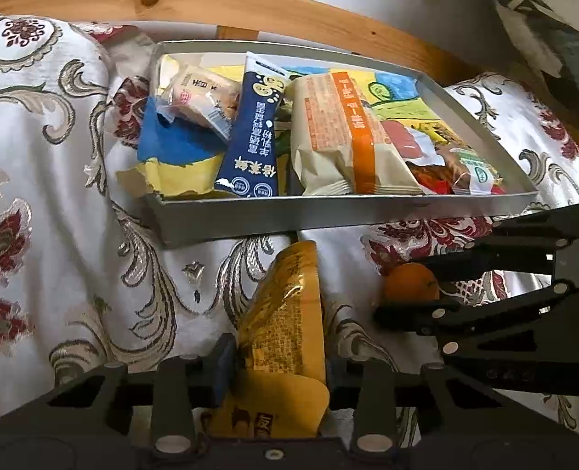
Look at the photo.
Tell me the distance from the viewpoint to pixel (496,411). Answer: 2.4 in
Judging from the image, how far is pixel (351,270) from pixel (145,265)? Answer: 4.8 in
Tell me the distance from the camera to pixel (145,265). Answer: 7.3 in
Estimate the camera's range to pixel (243,20). Answer: 13.1 in
Which lies at the greater depth: pixel (185,383) or pixel (548,146)? Answer: pixel (548,146)
